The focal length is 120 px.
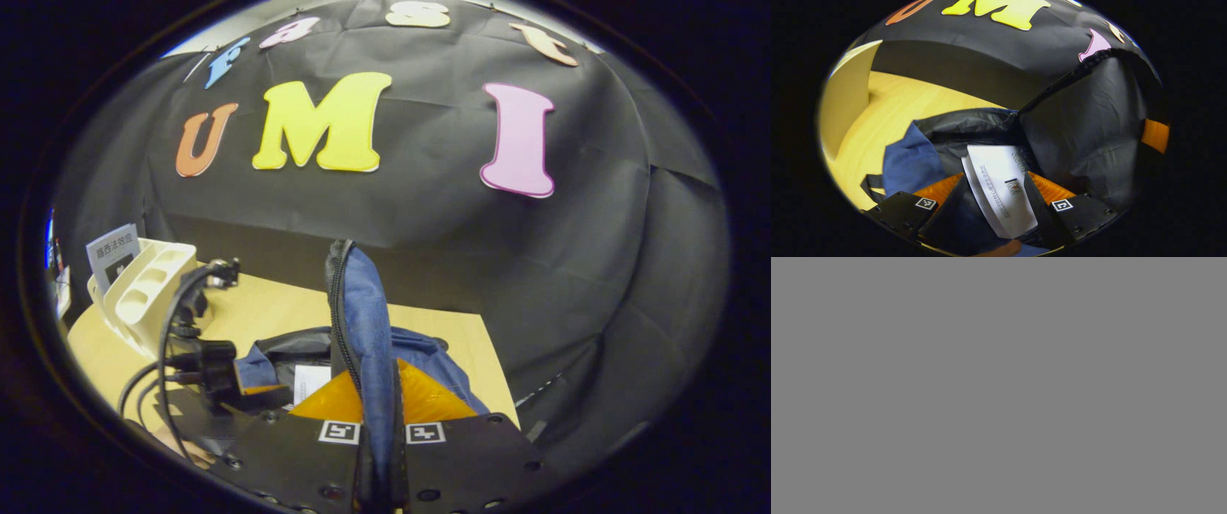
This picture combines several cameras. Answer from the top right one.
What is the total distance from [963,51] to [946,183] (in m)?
0.404

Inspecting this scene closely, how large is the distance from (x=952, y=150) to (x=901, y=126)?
14.3 cm

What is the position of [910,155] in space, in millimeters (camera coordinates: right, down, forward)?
(-120, 42, 121)

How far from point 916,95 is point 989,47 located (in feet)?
0.947

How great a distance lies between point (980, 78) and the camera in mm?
365

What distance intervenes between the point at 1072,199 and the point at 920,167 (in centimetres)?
17.1

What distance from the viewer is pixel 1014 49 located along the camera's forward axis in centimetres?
29.6

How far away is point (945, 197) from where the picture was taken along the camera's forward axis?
0.081 meters

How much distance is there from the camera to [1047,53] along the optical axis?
0.297 metres

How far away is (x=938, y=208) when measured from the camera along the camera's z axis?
6.0 centimetres

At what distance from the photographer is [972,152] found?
0.150 metres

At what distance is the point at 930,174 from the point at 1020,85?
398 mm

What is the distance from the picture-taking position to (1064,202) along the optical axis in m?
0.061

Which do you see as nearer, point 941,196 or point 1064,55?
point 941,196

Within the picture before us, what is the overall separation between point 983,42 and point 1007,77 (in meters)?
0.169

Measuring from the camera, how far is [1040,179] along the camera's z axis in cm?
12.3

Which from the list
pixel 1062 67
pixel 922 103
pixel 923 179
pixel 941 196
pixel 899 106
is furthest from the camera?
pixel 1062 67

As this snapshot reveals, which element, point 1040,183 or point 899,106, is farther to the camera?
point 899,106

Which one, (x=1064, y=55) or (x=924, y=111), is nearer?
(x=924, y=111)

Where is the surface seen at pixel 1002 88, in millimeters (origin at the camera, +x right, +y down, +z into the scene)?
(12, -166, 397)

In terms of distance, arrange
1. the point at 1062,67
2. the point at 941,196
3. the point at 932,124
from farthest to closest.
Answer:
the point at 1062,67 → the point at 932,124 → the point at 941,196

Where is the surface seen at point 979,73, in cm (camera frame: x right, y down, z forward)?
(-6.6, -21.2, 34.9)

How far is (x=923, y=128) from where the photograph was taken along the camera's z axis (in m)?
0.146
